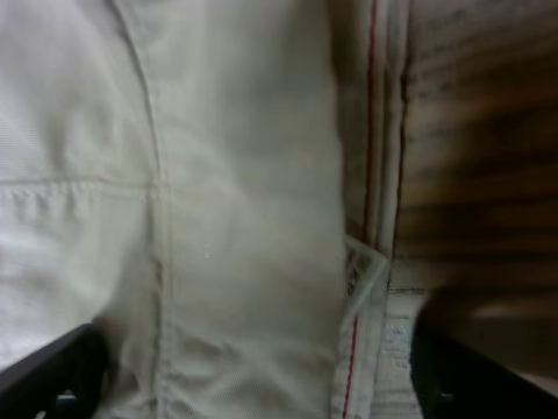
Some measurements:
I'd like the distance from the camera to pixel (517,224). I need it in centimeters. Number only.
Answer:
8.5
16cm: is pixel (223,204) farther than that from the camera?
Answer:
No.
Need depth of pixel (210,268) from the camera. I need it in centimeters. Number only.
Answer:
8.6
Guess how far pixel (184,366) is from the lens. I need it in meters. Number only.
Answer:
0.092
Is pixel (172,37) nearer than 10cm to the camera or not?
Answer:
Yes.
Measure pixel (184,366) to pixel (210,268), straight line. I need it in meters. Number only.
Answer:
0.027
